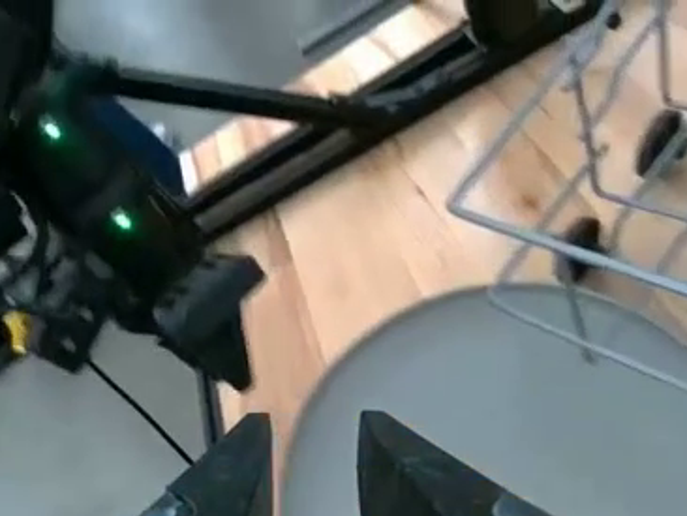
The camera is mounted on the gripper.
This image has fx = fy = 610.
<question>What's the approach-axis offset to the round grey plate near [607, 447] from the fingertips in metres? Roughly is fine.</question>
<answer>0.20 metres.</answer>
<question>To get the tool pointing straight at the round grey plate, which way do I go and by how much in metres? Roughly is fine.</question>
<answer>Right by 0.19 metres and down by 0.12 metres.</answer>
